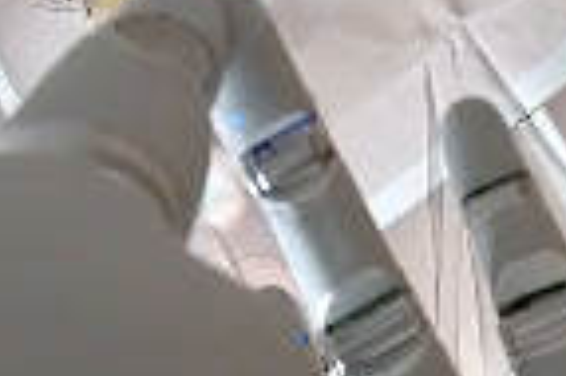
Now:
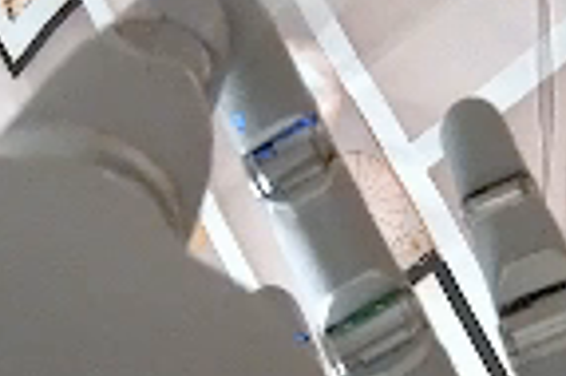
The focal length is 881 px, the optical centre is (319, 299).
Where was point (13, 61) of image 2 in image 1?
out of view
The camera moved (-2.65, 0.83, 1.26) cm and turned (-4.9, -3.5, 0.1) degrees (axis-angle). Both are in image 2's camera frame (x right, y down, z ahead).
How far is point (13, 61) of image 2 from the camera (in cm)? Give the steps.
Same point in image 1: out of view, so can't triangulate
Depth by eye ≈ 69.5 cm
